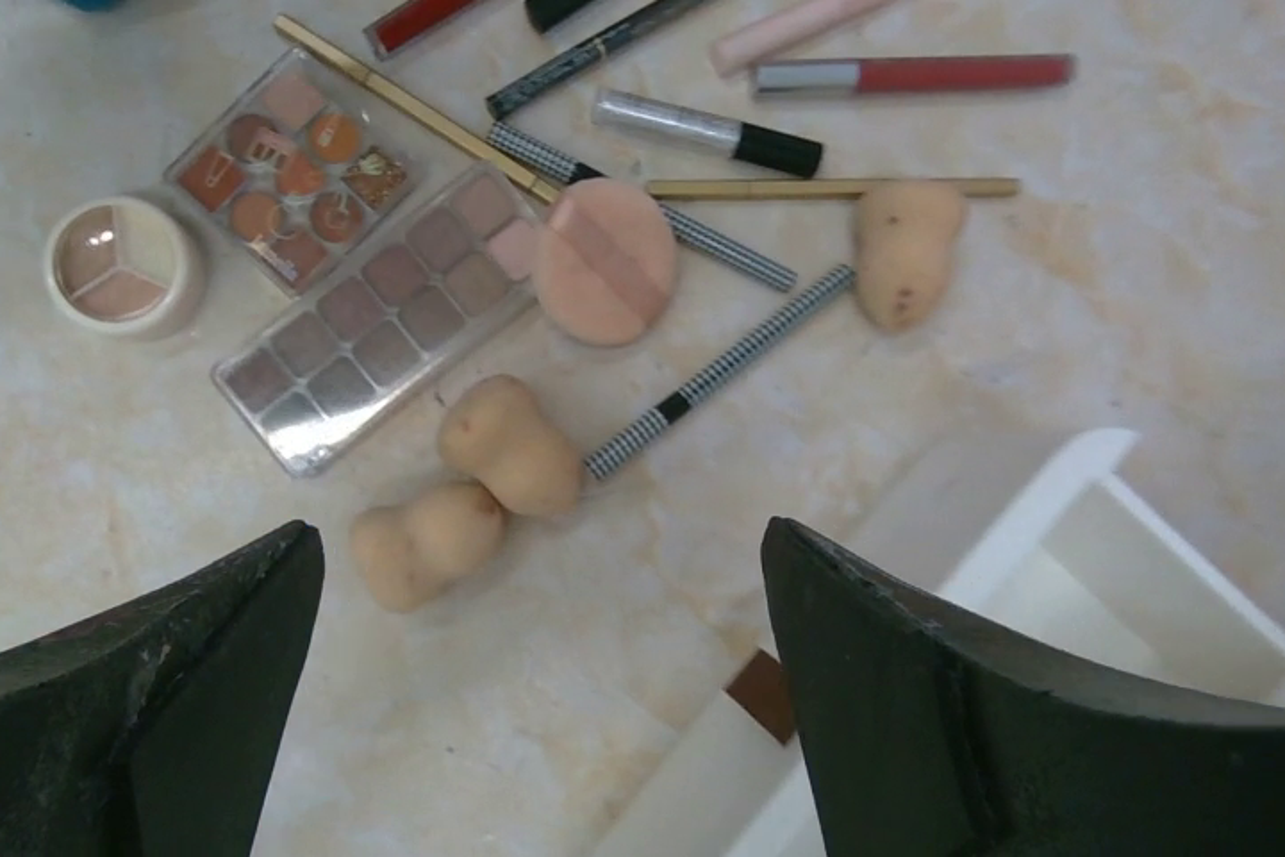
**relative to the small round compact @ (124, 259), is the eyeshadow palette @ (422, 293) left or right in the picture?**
right

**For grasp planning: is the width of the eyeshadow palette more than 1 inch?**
yes

